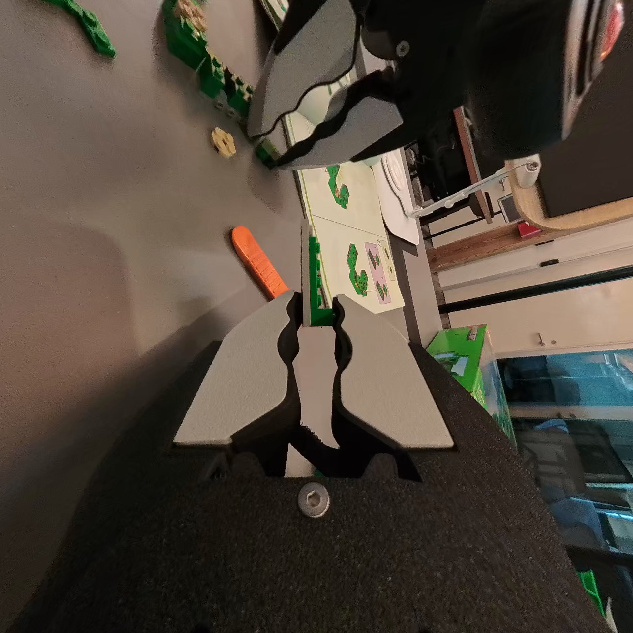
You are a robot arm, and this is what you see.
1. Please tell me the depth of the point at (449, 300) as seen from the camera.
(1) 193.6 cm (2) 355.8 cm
2
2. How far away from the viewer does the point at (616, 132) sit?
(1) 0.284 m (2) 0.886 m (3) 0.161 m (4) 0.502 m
1
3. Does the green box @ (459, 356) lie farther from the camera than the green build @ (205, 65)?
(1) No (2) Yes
2
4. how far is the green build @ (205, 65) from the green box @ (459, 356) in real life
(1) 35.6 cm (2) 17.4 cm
1
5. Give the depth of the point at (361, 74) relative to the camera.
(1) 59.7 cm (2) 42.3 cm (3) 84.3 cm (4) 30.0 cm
2
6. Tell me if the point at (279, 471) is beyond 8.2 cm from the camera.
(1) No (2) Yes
2
